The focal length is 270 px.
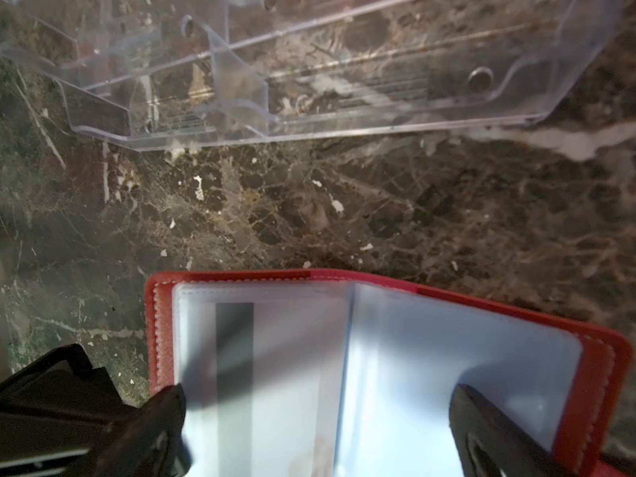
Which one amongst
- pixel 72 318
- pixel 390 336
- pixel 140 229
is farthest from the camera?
pixel 72 318

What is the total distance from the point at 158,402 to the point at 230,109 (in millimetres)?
114

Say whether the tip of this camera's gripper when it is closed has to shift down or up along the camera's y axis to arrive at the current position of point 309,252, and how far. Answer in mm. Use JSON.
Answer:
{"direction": "up", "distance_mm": 47}

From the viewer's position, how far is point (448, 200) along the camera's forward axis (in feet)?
0.31

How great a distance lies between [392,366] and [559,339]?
2.05 inches

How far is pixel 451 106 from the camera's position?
0.294 feet

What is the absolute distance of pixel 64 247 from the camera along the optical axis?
22.0 cm

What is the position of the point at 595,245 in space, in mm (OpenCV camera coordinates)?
(81, 2, 79)

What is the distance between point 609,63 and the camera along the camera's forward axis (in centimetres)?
7.3

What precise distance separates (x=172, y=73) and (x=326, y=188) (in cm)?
10.4

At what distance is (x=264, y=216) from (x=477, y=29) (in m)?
0.10

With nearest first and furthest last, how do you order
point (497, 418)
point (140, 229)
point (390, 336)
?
point (497, 418) → point (390, 336) → point (140, 229)

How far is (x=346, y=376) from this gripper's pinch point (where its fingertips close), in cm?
1.8

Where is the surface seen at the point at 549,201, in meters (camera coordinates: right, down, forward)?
(0.071, -0.010, 0.082)

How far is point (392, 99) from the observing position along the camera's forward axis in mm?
97

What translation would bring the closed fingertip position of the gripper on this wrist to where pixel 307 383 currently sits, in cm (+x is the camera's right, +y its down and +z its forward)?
(-0.4, -0.1, 0.8)

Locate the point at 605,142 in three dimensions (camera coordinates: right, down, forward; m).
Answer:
(0.080, -0.025, 0.076)

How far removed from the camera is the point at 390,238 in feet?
0.34

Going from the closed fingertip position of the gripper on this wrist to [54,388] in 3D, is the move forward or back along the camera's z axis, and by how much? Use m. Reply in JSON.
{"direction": "forward", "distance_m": 0.022}

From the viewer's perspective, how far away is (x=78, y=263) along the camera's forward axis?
213mm

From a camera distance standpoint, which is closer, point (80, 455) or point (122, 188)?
point (80, 455)

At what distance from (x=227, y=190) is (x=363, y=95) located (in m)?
0.08

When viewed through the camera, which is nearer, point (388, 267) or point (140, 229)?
point (388, 267)

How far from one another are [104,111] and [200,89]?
0.278ft

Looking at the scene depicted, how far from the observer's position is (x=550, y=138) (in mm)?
80

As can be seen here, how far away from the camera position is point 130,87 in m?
0.16

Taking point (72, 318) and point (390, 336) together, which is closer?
point (390, 336)
